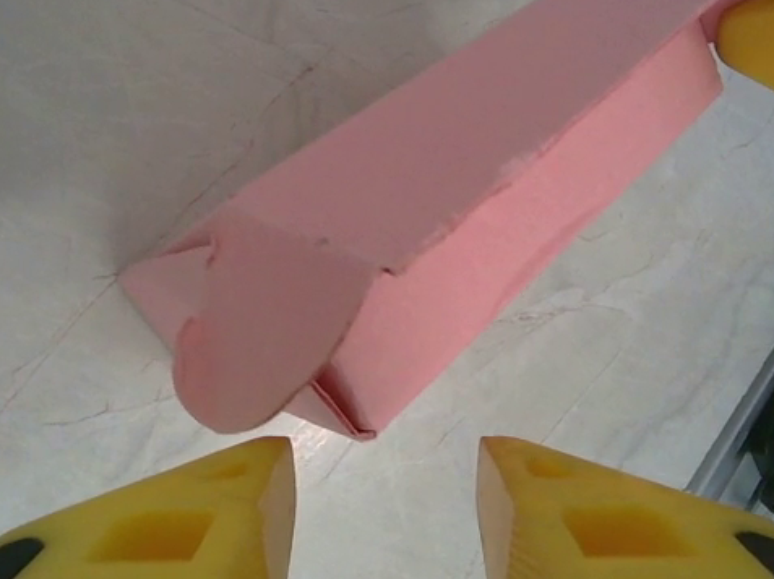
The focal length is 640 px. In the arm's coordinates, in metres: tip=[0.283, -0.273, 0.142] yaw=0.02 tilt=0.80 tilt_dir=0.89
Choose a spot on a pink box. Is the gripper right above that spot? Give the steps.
Pink box: at (330, 289)
Going straight down, the gripper lands at: (161, 388)
Error right in the image ≈ -0.008 m, after correcting for the viewing angle (in raw pixels, the point is right of the landing spot)
Error up in the image ≈ 0.027 m
Image right, in the arm's axes = (cos(yaw), sin(yaw)) = (cos(0.02), sin(0.02)) = (1.000, 0.020)
Image up, in the arm's axes = (-sin(yaw), cos(yaw)) = (-0.020, 1.000)
Move = error right × image right + error up × image up = -0.008 × (1.000, 0.020) + 0.027 × (-0.020, 1.000) = (-0.009, 0.027) m
New position = tip + move = (0.283, -0.273) + (-0.009, 0.027) = (0.274, -0.246) m
Length of the move = √((-0.009)² + 0.027²) = 0.028 m
Lined up (within 0.02 m)? 0.028 ≥ 0.02, so no
